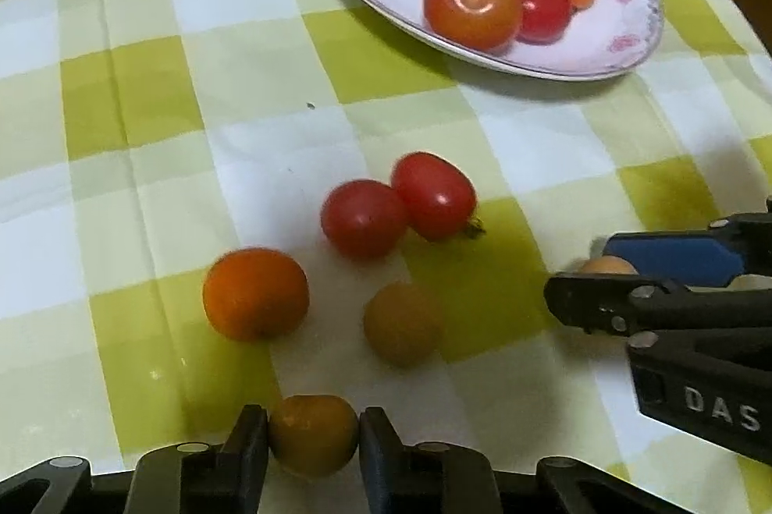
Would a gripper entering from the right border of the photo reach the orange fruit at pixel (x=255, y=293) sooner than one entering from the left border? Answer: no
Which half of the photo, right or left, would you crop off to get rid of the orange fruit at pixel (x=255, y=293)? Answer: left
